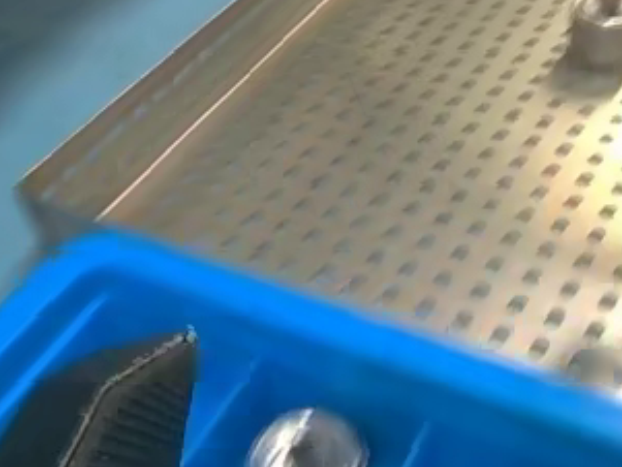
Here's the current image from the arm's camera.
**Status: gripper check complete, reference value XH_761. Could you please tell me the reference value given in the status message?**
It is XH_761.

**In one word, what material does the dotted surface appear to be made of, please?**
Metal

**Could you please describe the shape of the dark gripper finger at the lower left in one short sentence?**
It tapers to a point at the top.

**In terms of distance from the camera, by what margin does the point at (125, 317) exceed the point at (527, 461)? No need to be exact. Don't use digits.**
Six centimetres.

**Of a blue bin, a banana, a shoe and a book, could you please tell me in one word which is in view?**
Bin

**Is the point at (608, 19) less than 50 centimetres out from the lens? Return a boolean.**
True

